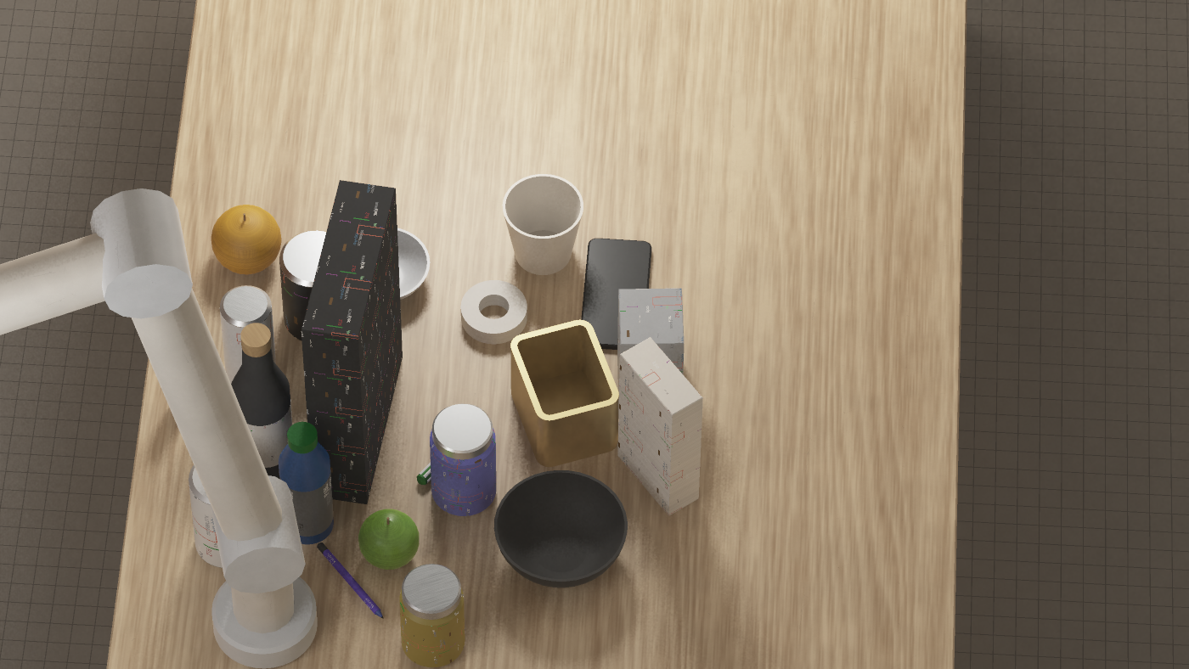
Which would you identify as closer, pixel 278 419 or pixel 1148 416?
pixel 278 419

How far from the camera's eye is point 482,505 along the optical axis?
17.018ft

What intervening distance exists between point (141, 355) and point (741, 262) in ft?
3.299

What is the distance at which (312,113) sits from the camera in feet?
18.053

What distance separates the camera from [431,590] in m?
5.021

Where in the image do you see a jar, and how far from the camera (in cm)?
[463,459], 511.5 cm

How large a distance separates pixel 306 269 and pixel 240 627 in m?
0.402

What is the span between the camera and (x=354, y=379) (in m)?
5.025

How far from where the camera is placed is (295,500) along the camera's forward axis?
5113mm

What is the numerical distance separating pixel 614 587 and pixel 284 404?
0.383 meters

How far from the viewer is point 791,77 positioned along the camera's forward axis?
553.6 cm

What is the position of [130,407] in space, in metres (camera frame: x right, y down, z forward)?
(-0.554, 0.087, 6.058)

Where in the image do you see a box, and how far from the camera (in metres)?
(354, 335), 4.968 metres

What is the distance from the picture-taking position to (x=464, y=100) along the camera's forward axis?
5.514 metres

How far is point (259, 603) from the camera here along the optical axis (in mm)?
5026

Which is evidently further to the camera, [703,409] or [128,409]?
[128,409]

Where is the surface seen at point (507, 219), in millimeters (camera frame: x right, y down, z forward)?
(-91, -121, 5318)

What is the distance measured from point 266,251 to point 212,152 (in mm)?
187

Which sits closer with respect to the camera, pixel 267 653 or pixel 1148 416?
pixel 267 653
